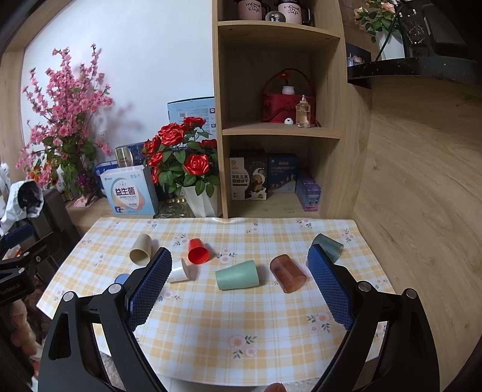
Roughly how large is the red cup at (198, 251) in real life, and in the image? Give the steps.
Actual size ≈ 8.1 cm
Endpoints: (198, 238), (198, 264)
Size in the image = 264 − 238 = 26 px
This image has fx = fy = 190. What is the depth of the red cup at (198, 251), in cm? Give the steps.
Distance from the camera = focal length × actual size / size in the image = 190 × 8.1 / 26 = 59.2 cm
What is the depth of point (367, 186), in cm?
57.7
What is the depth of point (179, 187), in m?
0.630
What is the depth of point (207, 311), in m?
0.401
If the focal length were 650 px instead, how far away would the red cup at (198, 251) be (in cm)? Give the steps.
Distance from the camera = focal length × actual size / size in the image = 650 × 8.1 / 26 = 202.5 cm
